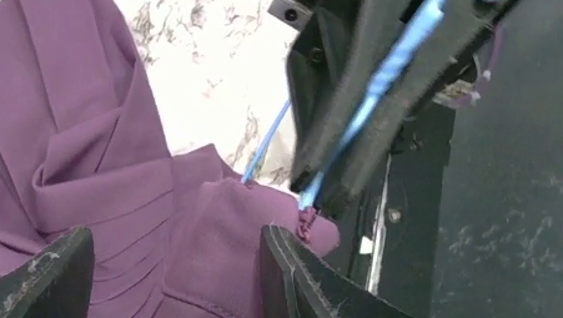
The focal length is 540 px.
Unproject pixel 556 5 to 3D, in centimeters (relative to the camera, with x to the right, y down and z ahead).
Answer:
(32.6, -18.5, 70.2)

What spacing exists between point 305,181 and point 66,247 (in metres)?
0.080

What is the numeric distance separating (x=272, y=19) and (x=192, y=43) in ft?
0.302

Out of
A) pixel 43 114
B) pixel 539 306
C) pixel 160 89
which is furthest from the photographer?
pixel 539 306

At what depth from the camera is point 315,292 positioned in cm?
9.6

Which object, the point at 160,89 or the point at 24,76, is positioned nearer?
the point at 24,76

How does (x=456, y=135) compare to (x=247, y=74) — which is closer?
(x=247, y=74)

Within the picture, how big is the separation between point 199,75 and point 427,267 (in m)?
0.286

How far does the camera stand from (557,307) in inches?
22.24

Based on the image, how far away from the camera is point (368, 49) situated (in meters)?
0.176

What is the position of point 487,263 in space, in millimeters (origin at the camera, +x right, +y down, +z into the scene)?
(198, 103, 556)

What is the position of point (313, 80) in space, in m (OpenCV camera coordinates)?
(0.012, -0.030, 0.214)

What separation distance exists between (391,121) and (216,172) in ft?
1.024

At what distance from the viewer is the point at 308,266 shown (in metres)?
0.111

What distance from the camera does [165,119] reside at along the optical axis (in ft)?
1.642

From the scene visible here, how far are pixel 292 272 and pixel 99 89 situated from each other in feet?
1.206

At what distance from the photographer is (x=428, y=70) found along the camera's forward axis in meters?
0.179

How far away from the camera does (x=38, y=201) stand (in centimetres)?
39.4

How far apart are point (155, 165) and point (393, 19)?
0.998 ft

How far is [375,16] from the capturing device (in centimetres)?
17.7

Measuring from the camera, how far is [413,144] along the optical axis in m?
0.569

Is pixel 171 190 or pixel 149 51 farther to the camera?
pixel 149 51

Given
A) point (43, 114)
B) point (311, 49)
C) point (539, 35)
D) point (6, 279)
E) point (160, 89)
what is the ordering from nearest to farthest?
point (6, 279) → point (311, 49) → point (43, 114) → point (160, 89) → point (539, 35)
